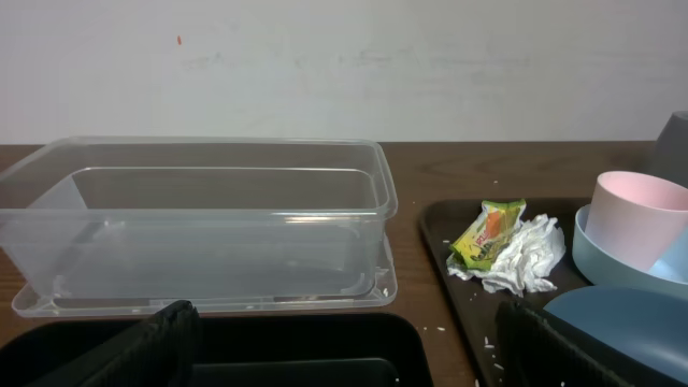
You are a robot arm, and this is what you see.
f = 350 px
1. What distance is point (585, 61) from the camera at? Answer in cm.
57
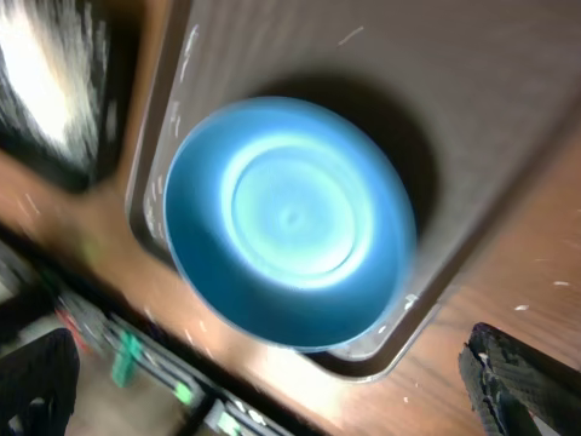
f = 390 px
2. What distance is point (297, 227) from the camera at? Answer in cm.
34
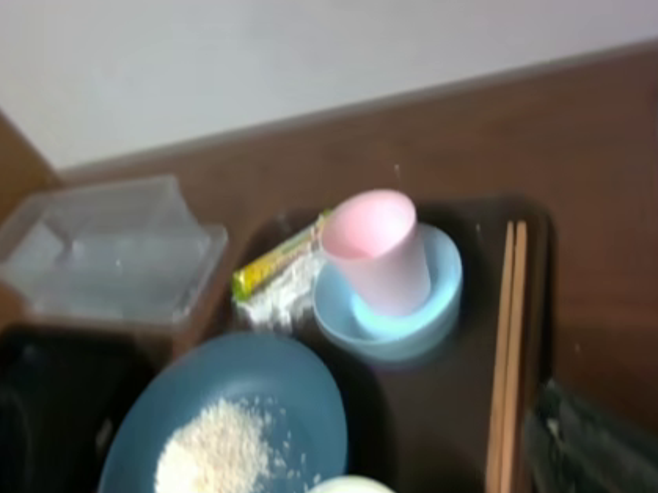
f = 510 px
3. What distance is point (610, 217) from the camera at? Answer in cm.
42
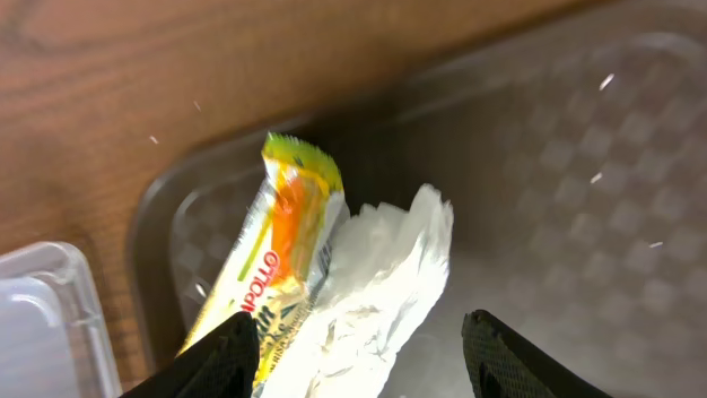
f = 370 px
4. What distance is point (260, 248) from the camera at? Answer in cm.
17
